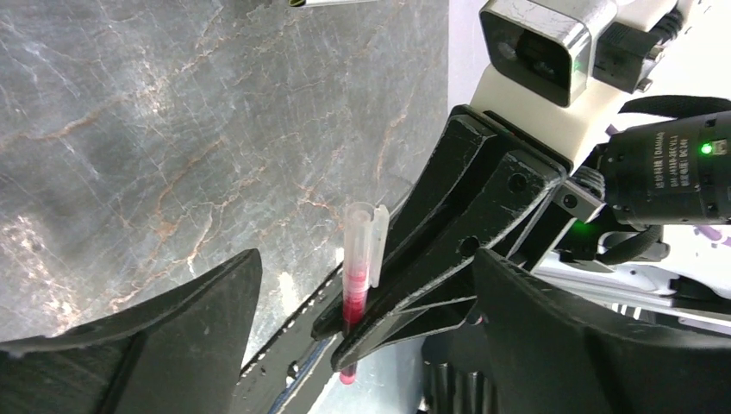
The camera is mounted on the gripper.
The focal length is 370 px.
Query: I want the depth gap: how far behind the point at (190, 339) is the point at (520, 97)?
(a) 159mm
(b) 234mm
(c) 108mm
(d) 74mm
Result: d
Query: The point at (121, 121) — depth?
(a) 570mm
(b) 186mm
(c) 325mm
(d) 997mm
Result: b
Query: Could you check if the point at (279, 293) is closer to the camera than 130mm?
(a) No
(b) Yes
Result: a
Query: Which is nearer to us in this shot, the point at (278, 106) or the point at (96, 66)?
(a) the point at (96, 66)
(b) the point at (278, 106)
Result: a
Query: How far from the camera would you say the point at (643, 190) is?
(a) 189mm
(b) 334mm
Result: a
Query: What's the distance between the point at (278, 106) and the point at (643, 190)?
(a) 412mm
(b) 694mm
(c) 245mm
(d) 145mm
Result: c
